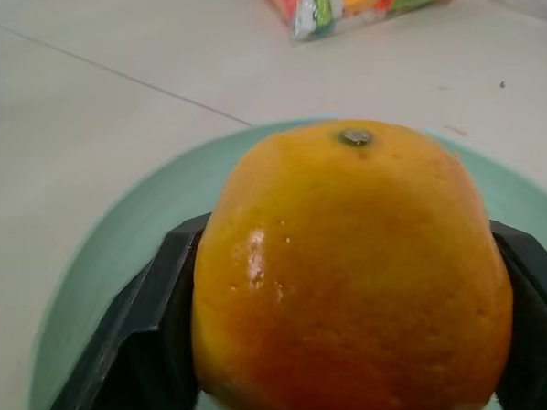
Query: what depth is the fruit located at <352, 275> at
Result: The fruit located at <352, 275> lies at roughly 2.2in from the camera.
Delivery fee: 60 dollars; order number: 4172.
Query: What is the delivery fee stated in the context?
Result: 60 dollars
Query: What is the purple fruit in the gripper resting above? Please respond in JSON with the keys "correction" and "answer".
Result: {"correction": "The fruit is orange, not purple.", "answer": "It is above a pale green plate."}
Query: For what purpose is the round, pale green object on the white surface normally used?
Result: It appears to be a plate, which is normally used for holding or serving food.
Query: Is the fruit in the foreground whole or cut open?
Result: The fruit is whole.
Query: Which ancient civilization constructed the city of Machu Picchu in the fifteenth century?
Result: Machu Picchu was constructed by the Inca civilization.
